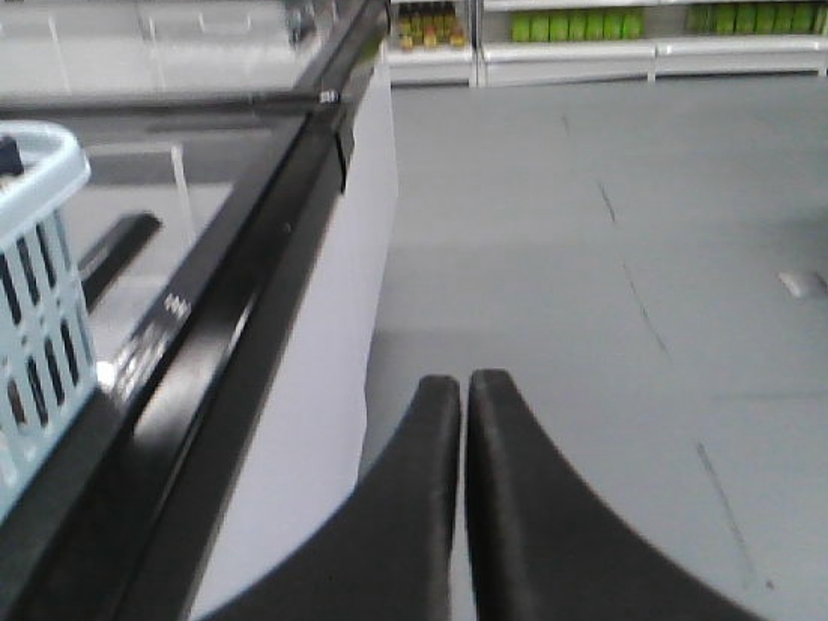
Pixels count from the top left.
Query: Current distance from fingertips to the basket?
Result: Roughly 12 inches.
